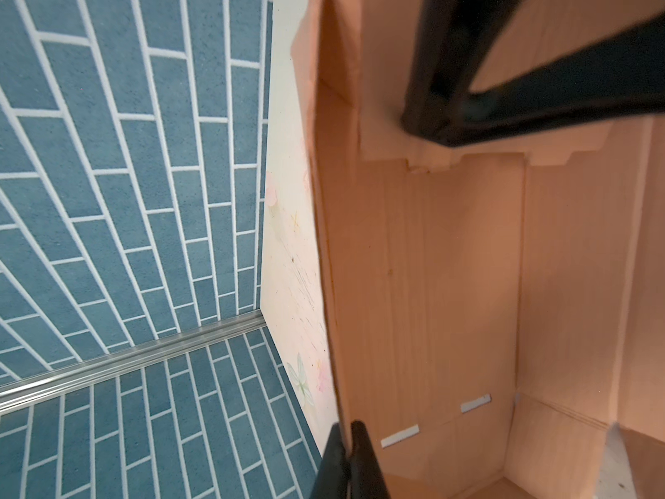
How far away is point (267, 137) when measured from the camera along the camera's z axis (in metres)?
0.44

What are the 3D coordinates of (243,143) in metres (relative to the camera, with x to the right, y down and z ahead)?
(-0.128, -0.142, 0.427)

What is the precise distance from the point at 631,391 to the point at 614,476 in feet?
0.13

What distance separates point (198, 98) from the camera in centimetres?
36.7

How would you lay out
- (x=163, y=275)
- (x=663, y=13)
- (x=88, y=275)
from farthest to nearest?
(x=163, y=275) → (x=88, y=275) → (x=663, y=13)

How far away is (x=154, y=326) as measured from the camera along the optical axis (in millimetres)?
576

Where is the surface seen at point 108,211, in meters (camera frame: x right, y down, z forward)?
(-0.301, -0.046, 0.400)

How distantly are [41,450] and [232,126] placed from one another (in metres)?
0.59

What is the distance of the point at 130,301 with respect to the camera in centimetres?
51.0

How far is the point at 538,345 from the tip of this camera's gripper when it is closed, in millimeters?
117

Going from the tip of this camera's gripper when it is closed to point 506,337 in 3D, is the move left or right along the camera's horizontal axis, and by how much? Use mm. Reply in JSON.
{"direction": "right", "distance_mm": 92}

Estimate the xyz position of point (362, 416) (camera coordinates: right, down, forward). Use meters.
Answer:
(0.014, 0.072, 0.122)

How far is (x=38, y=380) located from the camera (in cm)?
51.3

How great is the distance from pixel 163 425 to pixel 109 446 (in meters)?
0.08

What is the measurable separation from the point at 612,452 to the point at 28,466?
0.74 m

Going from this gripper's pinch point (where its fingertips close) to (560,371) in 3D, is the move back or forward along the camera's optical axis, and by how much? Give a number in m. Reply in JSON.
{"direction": "forward", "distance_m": 0.040}

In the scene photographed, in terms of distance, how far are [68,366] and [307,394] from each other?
0.46 meters

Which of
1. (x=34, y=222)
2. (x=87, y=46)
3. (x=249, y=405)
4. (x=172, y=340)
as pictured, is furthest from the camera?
(x=172, y=340)

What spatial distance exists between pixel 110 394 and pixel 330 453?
66.7cm

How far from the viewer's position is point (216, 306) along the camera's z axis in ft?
2.06

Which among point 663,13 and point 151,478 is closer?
point 663,13

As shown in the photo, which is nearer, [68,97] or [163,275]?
[68,97]

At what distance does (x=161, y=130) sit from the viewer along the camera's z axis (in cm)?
37.0

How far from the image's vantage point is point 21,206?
0.35 metres

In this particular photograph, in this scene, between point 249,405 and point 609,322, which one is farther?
point 249,405

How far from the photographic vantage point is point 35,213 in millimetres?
362

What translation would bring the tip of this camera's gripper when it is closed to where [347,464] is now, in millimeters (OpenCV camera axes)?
(0, -5, -20)
